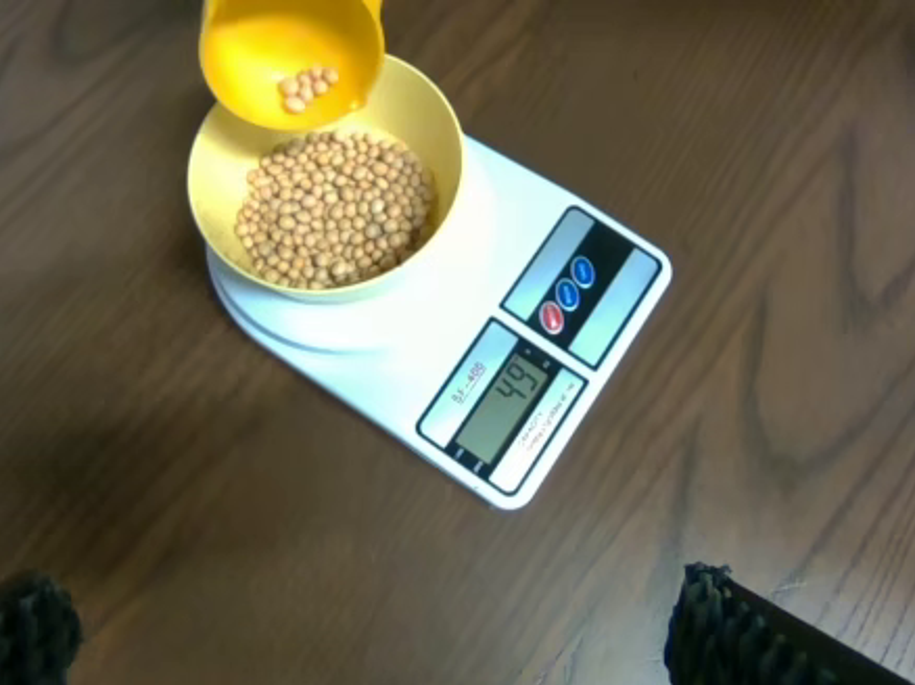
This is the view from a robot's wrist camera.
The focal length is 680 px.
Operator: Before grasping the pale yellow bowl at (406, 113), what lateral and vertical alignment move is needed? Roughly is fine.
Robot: Right by 1 centimetre; up by 4 centimetres
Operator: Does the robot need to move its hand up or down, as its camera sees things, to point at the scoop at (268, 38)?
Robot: Up
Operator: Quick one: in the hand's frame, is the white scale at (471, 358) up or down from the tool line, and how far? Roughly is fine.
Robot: Down by 6 centimetres
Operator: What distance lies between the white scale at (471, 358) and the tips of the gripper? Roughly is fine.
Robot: 23 centimetres
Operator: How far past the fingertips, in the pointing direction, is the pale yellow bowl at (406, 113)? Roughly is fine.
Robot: 27 centimetres
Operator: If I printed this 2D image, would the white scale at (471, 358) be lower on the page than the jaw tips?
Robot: No
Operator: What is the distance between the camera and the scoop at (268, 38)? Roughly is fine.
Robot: 24 centimetres
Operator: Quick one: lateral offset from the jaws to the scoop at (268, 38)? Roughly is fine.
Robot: Left by 4 centimetres
